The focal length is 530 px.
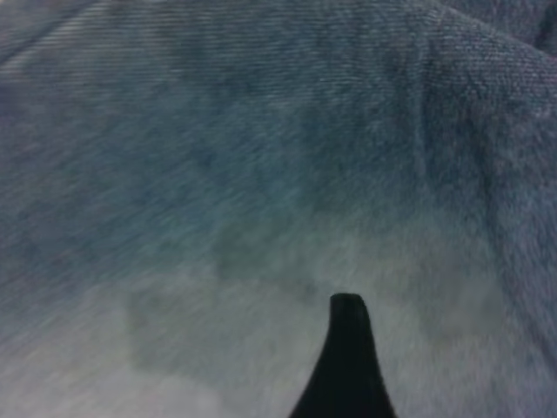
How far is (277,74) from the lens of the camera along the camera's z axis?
0.502ft

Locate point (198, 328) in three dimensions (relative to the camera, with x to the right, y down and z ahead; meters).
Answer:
(-0.026, 0.034, 0.162)

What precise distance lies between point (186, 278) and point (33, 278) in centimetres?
4.3

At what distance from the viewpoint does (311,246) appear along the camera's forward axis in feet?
0.531

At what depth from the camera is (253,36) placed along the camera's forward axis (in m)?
0.152

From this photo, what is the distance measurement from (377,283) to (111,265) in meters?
0.080

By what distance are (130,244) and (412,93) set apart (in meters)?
0.094

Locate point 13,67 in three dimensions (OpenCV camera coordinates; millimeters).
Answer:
(-73, -40, 146)

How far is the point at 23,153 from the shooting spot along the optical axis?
14.9 cm

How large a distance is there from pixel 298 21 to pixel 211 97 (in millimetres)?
33

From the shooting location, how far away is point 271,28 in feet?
0.497

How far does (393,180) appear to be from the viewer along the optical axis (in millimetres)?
160

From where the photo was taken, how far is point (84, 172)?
0.153m

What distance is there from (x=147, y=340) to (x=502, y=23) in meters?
0.139

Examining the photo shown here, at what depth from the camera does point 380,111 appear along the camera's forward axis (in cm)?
15.6

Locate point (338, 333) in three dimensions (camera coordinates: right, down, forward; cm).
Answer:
(1.1, 2.3, 10.5)

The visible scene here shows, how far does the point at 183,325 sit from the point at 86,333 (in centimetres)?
2.8

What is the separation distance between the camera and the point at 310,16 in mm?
152
